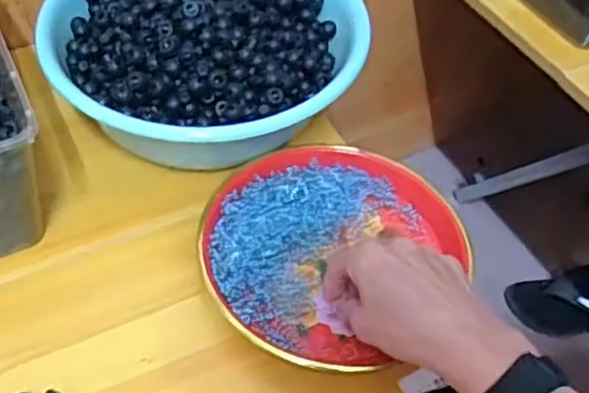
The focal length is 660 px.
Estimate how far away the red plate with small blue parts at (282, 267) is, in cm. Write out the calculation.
Edges: (198, 255), (473, 255)
Actual size ≈ 22.9 cm
Size in the image = 473 - 198 = 275 px
Depth = focal length · actual size / size in the image = 660 · 22.9 / 275 = 55.0 cm
